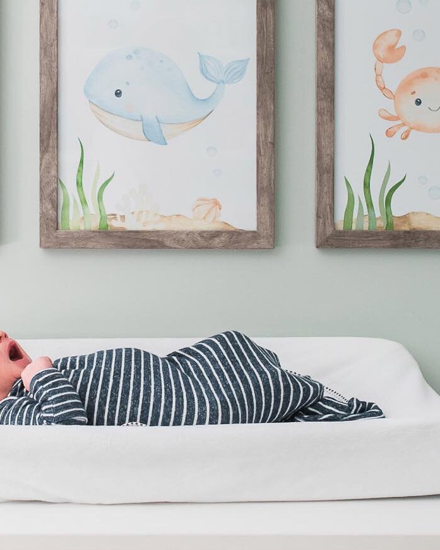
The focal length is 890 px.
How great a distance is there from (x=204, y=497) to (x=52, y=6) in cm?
87

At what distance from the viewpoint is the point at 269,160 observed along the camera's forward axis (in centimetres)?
157

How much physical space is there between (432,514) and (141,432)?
1.24 feet

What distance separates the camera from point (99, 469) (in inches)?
44.3

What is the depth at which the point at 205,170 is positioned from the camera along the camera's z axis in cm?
157

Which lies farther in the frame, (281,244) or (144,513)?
(281,244)

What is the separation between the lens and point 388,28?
5.15 ft

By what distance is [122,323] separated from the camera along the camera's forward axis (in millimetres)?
1604

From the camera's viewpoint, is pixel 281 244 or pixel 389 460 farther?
pixel 281 244

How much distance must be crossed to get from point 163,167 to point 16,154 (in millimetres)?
265

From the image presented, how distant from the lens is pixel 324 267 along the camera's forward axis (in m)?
1.62

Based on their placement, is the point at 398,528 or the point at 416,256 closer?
the point at 398,528

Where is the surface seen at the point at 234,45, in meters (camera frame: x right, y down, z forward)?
(0.03, -0.40, 1.55)

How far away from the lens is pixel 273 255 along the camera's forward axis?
5.28ft

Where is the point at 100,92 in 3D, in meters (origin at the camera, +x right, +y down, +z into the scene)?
(-0.21, -0.32, 1.55)

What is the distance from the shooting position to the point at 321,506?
3.85ft

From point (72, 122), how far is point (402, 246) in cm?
62

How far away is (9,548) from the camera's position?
1.07 metres

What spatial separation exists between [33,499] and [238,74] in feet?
2.66

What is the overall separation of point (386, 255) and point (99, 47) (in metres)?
0.63

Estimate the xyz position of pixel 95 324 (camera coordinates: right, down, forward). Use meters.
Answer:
(-0.23, 0.09, 1.60)
